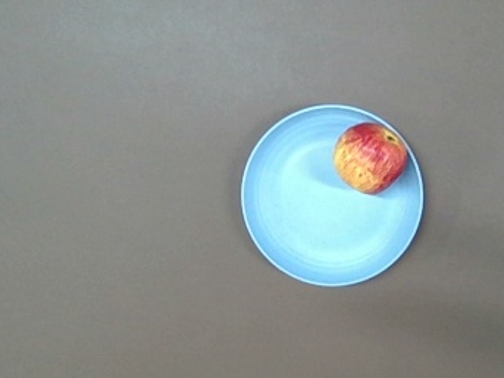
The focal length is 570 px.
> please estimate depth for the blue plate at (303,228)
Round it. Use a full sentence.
The blue plate at (303,228) lies at roughly 0.65 metres from the camera.
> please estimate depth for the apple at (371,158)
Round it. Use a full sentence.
The apple at (371,158) lies at roughly 0.56 metres from the camera.
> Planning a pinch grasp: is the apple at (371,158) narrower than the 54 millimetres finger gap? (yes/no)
No.
